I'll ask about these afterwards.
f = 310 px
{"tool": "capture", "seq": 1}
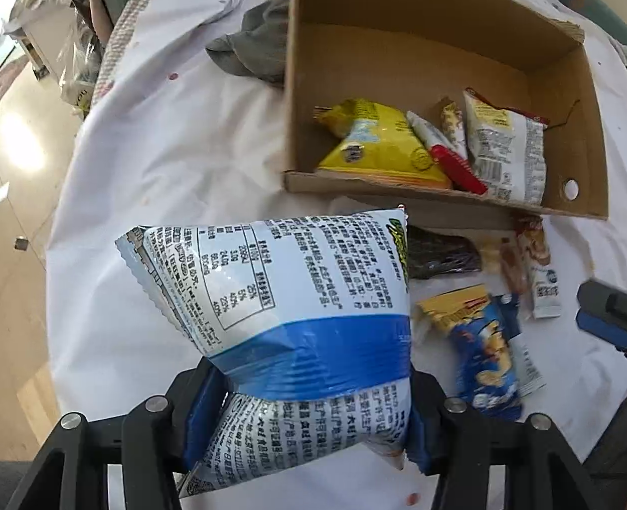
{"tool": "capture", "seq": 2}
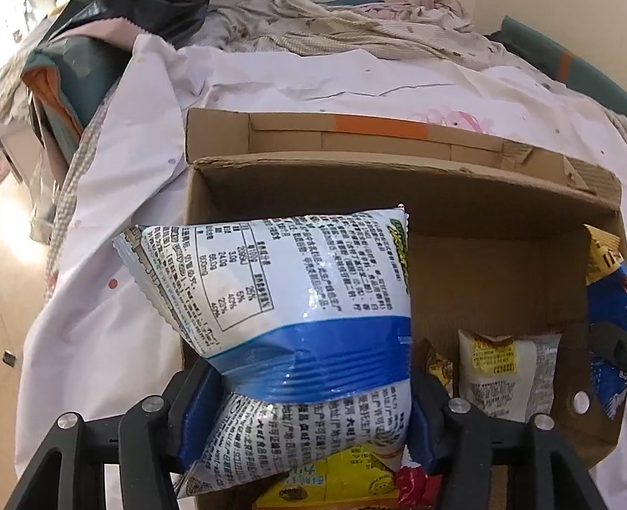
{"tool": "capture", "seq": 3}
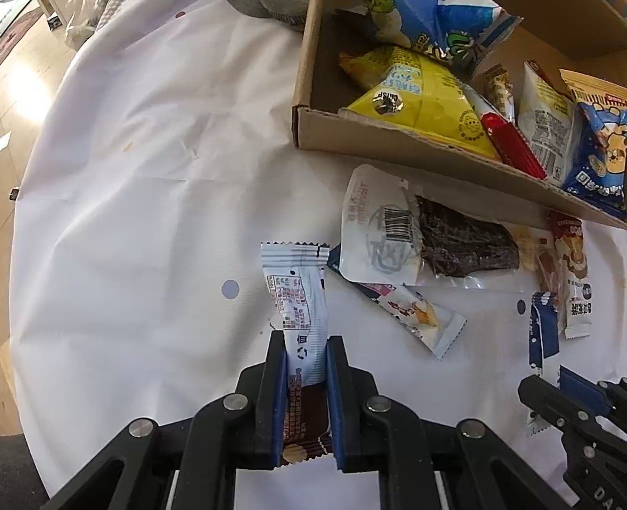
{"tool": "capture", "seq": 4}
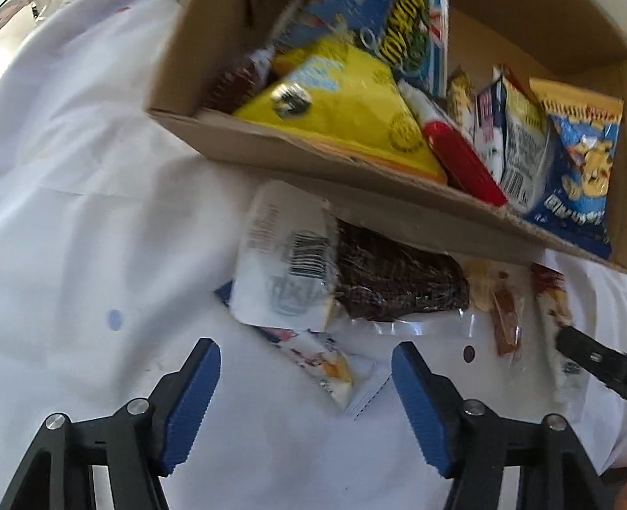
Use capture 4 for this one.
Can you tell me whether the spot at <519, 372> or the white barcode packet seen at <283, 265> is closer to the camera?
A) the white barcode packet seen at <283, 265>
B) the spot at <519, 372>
A) the white barcode packet seen at <283, 265>
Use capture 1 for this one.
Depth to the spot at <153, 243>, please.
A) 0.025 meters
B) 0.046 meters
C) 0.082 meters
C) 0.082 meters
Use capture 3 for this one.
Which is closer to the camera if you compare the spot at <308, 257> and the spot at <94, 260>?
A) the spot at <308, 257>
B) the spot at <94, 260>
A) the spot at <308, 257>
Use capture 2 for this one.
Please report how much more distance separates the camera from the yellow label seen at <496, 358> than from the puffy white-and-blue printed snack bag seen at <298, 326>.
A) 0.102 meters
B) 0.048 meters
A) 0.102 meters
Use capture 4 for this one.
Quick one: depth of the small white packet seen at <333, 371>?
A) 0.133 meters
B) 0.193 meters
A) 0.133 meters
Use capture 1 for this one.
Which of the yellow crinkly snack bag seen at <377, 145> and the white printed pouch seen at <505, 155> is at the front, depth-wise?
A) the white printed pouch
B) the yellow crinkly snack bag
B) the yellow crinkly snack bag
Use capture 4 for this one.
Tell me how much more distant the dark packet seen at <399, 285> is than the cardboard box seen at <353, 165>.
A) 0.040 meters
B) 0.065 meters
B) 0.065 meters
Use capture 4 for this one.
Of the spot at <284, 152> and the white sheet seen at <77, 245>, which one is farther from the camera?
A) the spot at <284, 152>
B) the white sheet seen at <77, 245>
B) the white sheet seen at <77, 245>
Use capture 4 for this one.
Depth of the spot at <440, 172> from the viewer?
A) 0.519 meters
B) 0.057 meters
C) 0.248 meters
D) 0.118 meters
D) 0.118 meters
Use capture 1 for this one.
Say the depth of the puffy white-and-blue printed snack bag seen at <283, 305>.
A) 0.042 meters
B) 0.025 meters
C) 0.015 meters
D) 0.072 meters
D) 0.072 meters
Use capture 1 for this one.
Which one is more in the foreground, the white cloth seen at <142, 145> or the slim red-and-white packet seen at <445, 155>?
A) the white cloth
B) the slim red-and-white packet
B) the slim red-and-white packet
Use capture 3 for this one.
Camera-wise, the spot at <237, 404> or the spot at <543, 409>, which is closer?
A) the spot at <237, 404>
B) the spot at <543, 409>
A) the spot at <237, 404>
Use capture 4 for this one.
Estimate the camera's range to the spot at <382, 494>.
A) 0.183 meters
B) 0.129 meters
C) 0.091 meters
B) 0.129 meters
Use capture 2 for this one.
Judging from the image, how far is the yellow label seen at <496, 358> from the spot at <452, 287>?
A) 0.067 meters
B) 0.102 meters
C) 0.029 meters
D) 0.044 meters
A) 0.067 meters
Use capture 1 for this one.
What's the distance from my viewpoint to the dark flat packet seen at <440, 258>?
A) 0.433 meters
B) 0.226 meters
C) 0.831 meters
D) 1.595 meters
B) 0.226 meters
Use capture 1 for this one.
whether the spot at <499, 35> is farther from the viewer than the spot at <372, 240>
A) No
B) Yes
B) Yes
